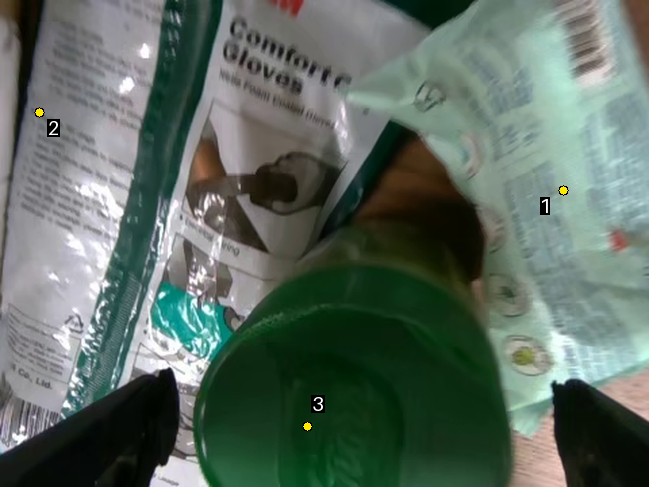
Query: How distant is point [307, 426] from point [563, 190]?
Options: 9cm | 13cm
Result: 9cm
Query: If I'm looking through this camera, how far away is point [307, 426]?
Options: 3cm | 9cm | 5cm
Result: 9cm
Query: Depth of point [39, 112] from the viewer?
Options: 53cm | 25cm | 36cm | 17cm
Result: 17cm
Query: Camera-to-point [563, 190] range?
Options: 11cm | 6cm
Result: 11cm
